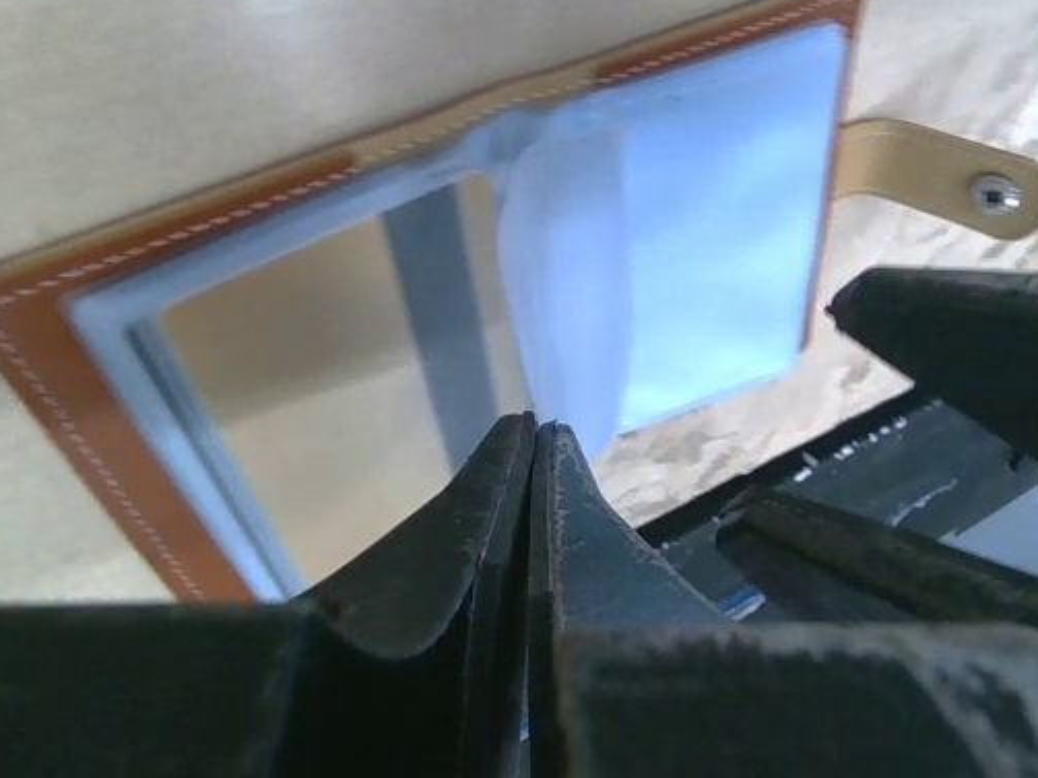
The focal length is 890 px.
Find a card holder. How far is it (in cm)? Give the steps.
Pixel: (541, 252)
Edges: (68, 456), (963, 138)
Span in pixels = √((963 - 68)² + (456 - 138)²) = 950 px
True span ≈ 19.0 cm
Distance = focal length × true span / span in pixels = 890 × 19.0 / 950 = 17.8 cm
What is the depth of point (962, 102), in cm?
22.2
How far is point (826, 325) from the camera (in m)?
0.254
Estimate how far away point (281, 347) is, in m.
0.148
